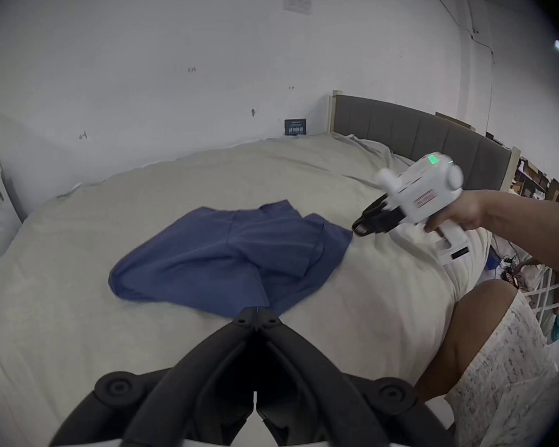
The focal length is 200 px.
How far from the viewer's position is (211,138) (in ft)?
3.35

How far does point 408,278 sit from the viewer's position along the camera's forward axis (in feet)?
1.15

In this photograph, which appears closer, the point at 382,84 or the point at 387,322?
the point at 387,322

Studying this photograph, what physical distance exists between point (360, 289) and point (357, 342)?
10.0 cm

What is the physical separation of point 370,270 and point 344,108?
1.18m

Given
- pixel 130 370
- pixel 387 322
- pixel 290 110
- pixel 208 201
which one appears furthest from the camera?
pixel 290 110

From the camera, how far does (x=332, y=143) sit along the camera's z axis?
106.5cm

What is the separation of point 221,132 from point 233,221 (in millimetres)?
837

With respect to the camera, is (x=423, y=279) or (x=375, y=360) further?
(x=423, y=279)

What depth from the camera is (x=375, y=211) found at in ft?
1.16

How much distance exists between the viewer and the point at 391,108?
2.805 feet

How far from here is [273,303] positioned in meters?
0.30

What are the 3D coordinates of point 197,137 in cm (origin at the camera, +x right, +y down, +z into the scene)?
(-44.8, -48.2, 97.7)

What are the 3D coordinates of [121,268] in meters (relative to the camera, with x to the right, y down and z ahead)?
(-0.278, 0.081, 0.271)

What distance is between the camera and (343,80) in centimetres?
122.0

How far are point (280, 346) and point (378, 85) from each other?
6.836 feet

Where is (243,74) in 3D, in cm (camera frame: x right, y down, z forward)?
(-17.9, -84.6, 90.7)

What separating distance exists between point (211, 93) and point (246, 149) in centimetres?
38.9

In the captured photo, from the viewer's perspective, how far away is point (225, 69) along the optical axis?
0.84 metres

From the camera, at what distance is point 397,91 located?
154.3 cm

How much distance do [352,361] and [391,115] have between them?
1127 millimetres

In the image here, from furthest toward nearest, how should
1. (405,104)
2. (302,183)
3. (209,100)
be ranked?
1. (405,104)
2. (209,100)
3. (302,183)

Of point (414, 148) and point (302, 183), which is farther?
point (414, 148)
